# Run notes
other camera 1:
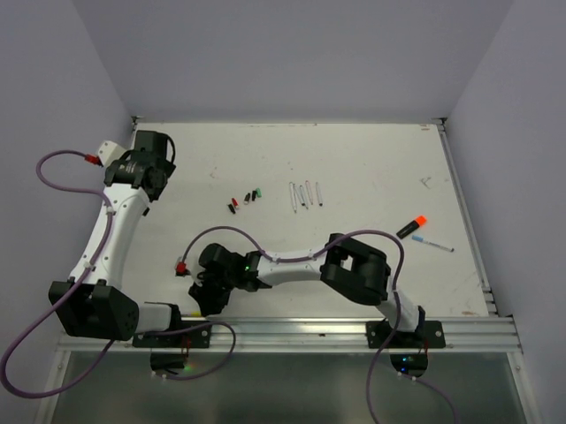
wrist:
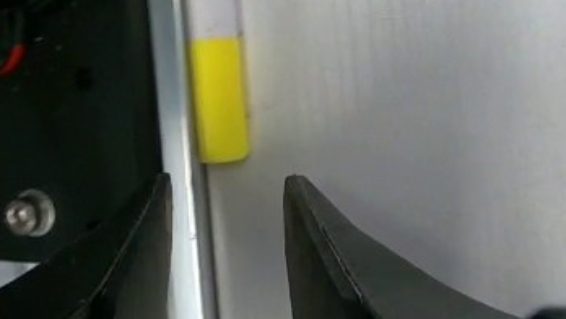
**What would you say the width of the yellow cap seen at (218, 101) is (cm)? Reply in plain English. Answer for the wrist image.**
The physical width of the yellow cap seen at (218, 101) comes out to 1.2 cm.

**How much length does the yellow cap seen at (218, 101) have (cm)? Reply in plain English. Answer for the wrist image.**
The estimated length of the yellow cap seen at (218, 101) is 3.1 cm.

